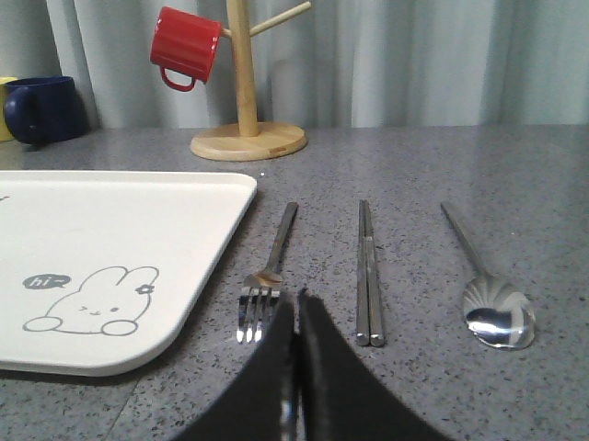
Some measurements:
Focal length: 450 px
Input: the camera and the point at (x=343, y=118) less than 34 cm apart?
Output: No
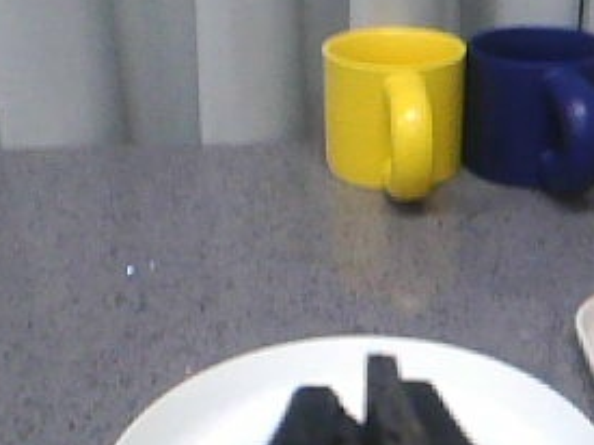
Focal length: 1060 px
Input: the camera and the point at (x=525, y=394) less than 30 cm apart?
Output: No
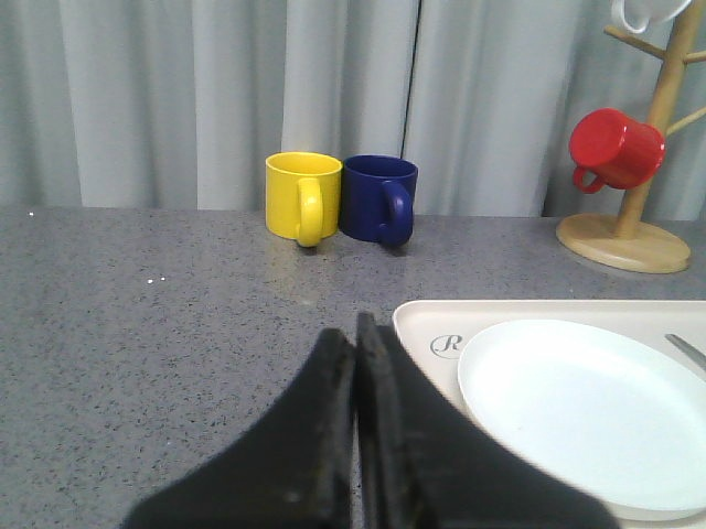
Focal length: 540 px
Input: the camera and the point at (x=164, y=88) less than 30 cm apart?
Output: No
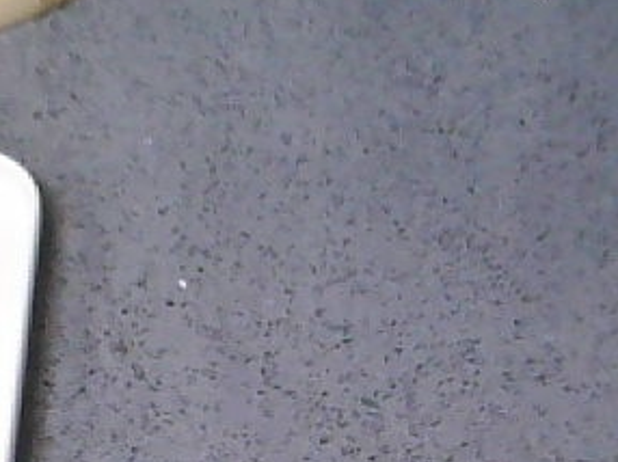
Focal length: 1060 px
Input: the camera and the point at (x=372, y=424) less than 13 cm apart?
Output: No
